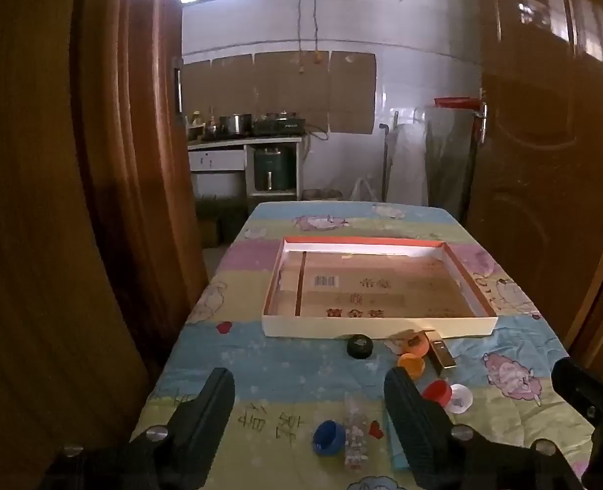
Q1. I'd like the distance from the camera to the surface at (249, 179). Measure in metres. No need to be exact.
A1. About 1.93 m.

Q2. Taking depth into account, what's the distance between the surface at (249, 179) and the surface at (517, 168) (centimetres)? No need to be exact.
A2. It comes to 154 cm.

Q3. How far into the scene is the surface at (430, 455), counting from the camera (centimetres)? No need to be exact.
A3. Depth: 6 cm.

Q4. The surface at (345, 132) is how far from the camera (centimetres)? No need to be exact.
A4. I'd estimate 219 cm.

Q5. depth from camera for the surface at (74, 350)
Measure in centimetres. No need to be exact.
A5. Close to 19 cm.

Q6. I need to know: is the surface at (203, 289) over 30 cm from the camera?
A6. Yes

